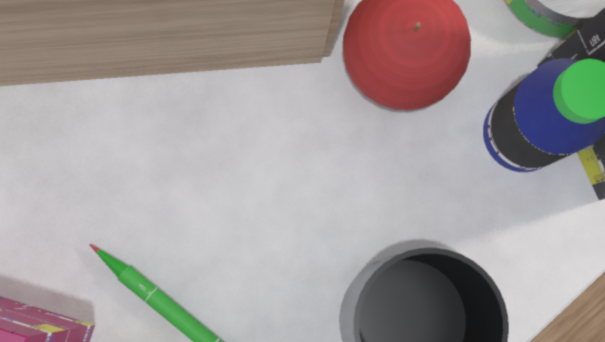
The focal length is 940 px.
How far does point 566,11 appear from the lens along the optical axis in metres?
0.564

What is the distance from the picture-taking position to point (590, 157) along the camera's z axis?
0.570m

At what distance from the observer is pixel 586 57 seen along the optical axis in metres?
0.519

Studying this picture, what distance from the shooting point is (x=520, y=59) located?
595 mm

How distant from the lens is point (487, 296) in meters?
0.498

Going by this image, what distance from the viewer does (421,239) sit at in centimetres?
57.8

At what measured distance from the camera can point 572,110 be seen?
18.20 inches

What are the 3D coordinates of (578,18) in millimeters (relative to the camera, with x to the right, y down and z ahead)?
(165, -91, 564)

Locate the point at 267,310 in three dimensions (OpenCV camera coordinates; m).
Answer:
(-0.021, 0.085, 0.569)

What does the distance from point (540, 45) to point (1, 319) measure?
363 millimetres

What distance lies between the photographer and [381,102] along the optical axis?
0.550 metres
